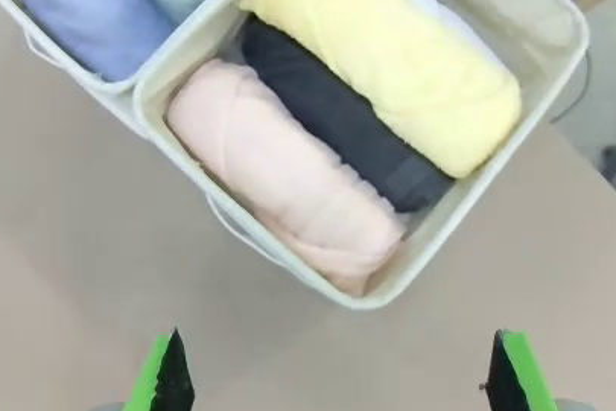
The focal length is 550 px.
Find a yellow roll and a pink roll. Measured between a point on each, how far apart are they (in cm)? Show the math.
Yellow roll: at (426, 82), depth ≈ 36.8 cm
Pink roll: at (312, 201), depth ≈ 40.8 cm
Offset in the image plane ≈ 11.3 cm
Depth offset = 40.8 - 36.8 = 4.0 cm
Distance = √(offset in the image plane² + depth offset²) = √(11.3² + 4.0²) = 12.0 cm
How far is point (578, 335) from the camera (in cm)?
49.6
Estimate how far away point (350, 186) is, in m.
0.417
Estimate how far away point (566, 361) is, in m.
0.492
